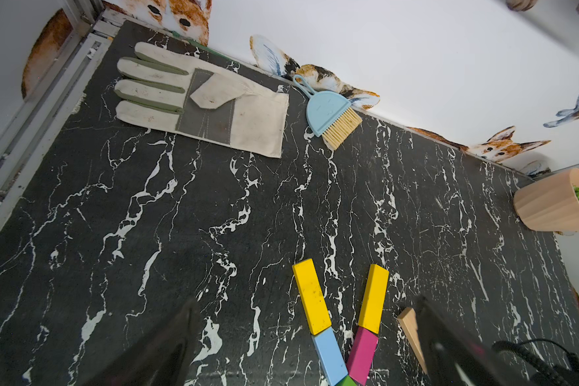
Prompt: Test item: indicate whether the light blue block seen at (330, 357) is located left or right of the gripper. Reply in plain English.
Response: To line up with the light blue block seen at (330, 357), the gripper must shift right.

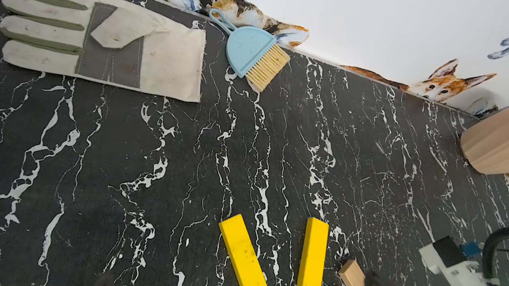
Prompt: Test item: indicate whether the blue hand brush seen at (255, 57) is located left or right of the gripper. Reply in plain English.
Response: To line up with the blue hand brush seen at (255, 57), the gripper must shift right.

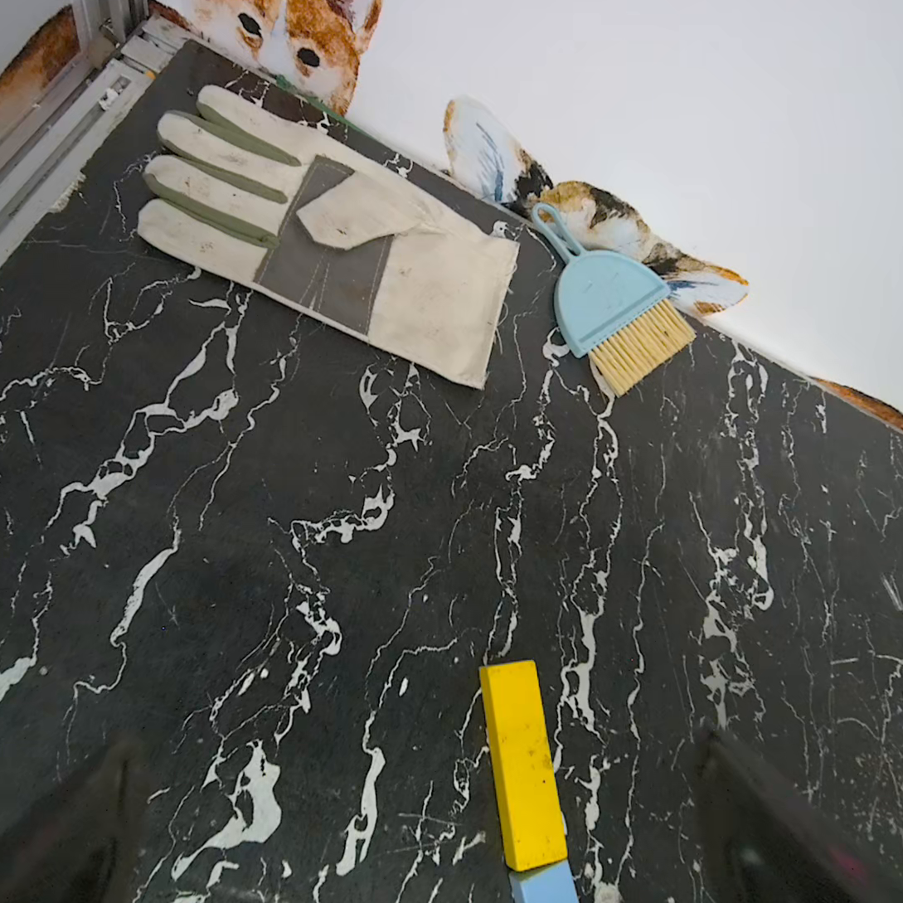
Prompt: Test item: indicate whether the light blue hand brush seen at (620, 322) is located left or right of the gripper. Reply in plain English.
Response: To line up with the light blue hand brush seen at (620, 322), the gripper must shift right.

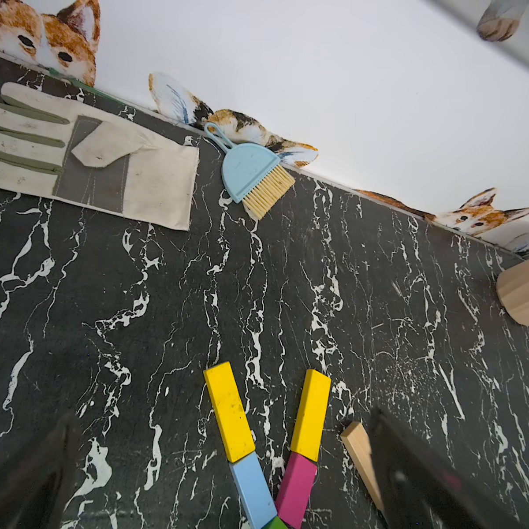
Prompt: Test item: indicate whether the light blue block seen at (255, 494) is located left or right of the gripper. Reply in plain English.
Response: To line up with the light blue block seen at (255, 494), the gripper must shift right.

